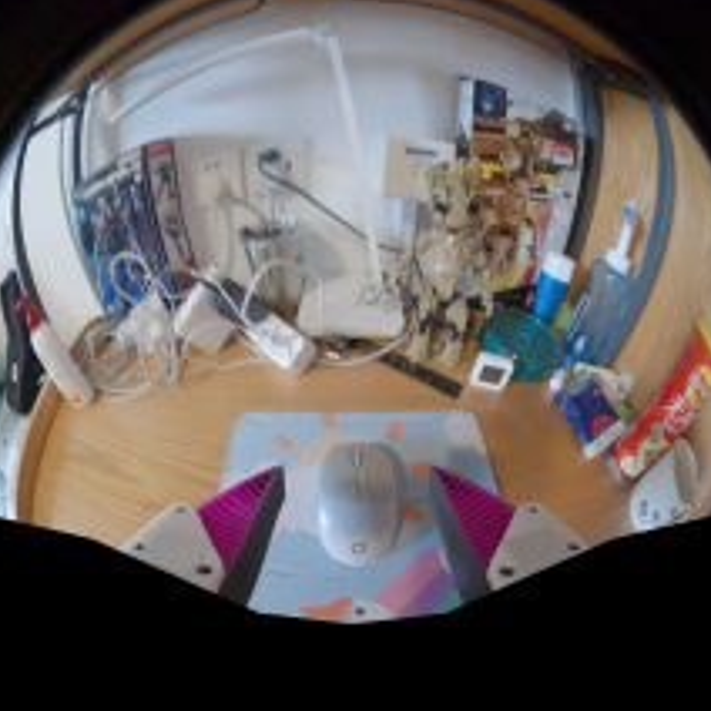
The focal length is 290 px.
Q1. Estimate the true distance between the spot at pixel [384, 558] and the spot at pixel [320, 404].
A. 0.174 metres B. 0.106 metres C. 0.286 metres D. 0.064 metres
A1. A.

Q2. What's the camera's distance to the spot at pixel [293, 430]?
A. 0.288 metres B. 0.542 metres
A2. A.

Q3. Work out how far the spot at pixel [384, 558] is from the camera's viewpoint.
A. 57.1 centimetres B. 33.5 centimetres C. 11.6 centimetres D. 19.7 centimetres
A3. D.

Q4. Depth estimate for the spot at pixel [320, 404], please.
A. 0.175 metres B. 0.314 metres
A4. B.

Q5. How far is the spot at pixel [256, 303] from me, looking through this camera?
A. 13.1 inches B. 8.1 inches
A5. A.

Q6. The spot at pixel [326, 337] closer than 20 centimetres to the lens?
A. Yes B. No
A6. B.

